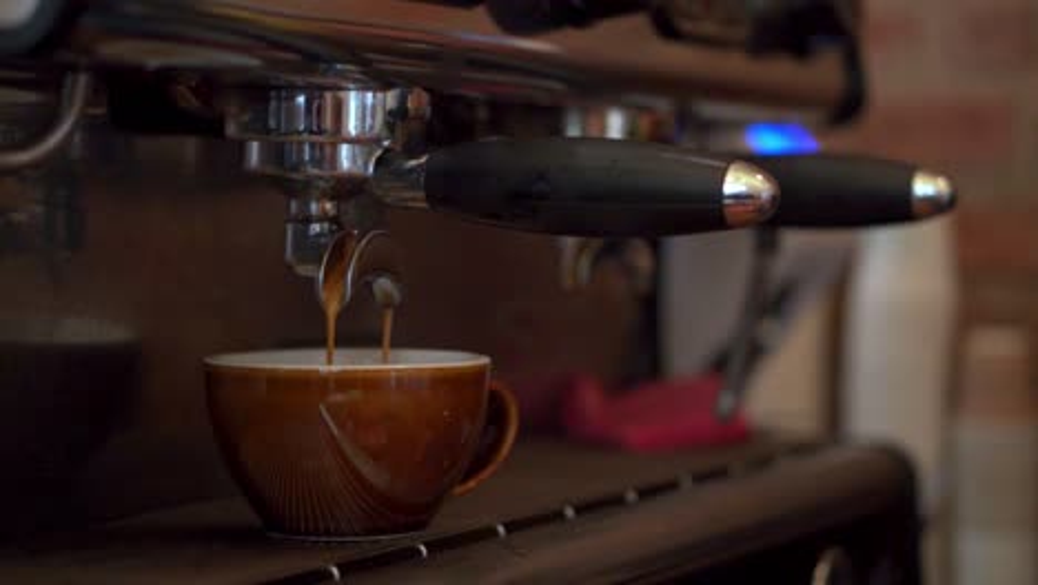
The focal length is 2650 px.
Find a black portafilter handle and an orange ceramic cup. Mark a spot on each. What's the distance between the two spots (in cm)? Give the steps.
Black portafilter handle: at (584, 187), depth ≈ 85.8 cm
Orange ceramic cup: at (358, 435), depth ≈ 89.5 cm
Difference across the image ≈ 11.2 cm
Depth difference = 89.5 − 85.8 = 3.7 cm
Total distance = √(difference across the image² + depth difference²) = √(11.2² + 3.7²) = 11.8 cm
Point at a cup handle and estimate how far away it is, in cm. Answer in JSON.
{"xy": [502, 442], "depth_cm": 98.0}
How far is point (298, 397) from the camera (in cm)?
89.2
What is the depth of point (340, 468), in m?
0.896
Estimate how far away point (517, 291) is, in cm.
119.8
